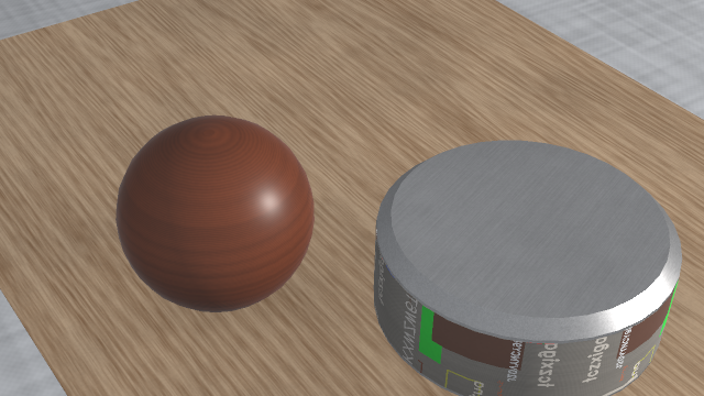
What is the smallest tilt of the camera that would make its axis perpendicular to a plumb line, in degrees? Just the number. 38
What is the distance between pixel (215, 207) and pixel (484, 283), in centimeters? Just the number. 7.3
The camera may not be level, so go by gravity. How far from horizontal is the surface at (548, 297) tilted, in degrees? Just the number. 0
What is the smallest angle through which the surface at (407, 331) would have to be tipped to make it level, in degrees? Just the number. 90
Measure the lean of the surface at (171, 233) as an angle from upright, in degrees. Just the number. 27
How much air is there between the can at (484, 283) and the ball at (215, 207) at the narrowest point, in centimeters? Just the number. 1.8
